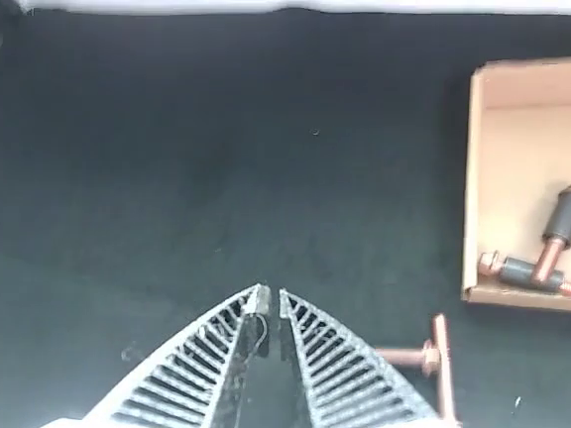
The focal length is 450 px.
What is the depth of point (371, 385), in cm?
9.3
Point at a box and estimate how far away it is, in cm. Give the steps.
Position in the image: (469, 189)
Endpoints: (533, 60), (533, 306)
Size in the image = 306 - 60 = 246 px
Real size ~ 15.7 cm
Depth = focal length * real size / size in the image = 450 * 15.7 / 246 = 28.7 cm
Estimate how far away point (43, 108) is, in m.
0.51
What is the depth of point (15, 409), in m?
0.39
